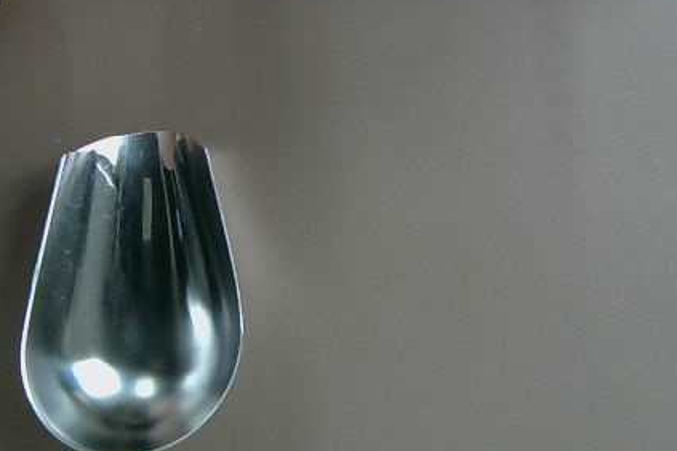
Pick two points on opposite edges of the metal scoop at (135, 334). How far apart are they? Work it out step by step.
True size ≈ 9.7 cm
Opposite edges: (26, 314), (238, 353)
Size in the image = √((238 − 26)² + (353 − 314)²) = 216 px
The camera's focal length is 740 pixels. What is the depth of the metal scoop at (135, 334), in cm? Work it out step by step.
Distance from the camera = focal length × true size ÷ size in the image = 740 × 9.7 ÷ 216 = 33.2 cm
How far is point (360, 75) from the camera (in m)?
0.368
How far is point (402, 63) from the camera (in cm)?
36.8
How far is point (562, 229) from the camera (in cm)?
36.2
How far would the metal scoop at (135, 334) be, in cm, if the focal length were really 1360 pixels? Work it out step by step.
Distance from the camera = focal length × true size ÷ size in the image = 1360 × 9.7 ÷ 216 = 61.1 cm
